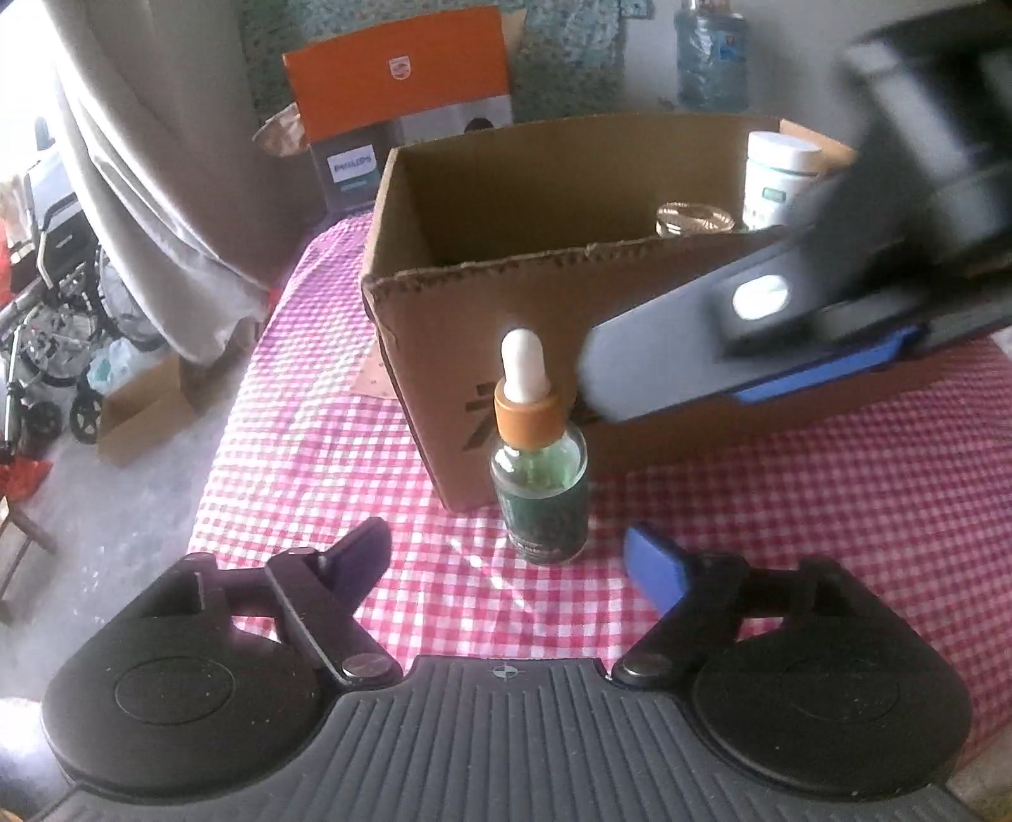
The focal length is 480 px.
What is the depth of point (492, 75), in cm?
74.7
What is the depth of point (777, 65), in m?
1.176
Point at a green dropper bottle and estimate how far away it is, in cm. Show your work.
Position in the image: (539, 458)
Edges: (494, 448), (585, 443)
Apparent size = sqrt((585 - 494)^2 + (448 - 443)^2) = 91 px
Physical size: about 2.7 cm
Distance from the camera = focal length * physical size / apparent size = 480 * 2.7 / 91 = 14.2 cm
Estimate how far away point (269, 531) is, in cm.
19.7
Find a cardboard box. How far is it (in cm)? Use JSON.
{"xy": [581, 186], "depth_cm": 29.7}
